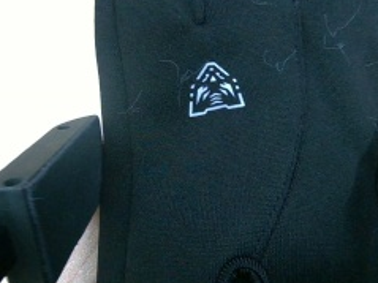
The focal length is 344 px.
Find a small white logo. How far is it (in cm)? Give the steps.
Location: (215, 91)
Opposite edges: (207, 62), (217, 110)
Size in the image = sqrt((217 - 207)**2 + (110 - 62)**2) = 49 px
Actual size ~ 1.5 cm
Distance from the camera = focal length * actual size / size in the image = 344 * 1.5 / 49 = 10.5 cm
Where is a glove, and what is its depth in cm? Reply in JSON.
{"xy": [239, 24], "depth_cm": 10.6}
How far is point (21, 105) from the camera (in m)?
0.107
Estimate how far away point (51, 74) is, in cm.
11.1
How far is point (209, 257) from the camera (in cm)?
8.7
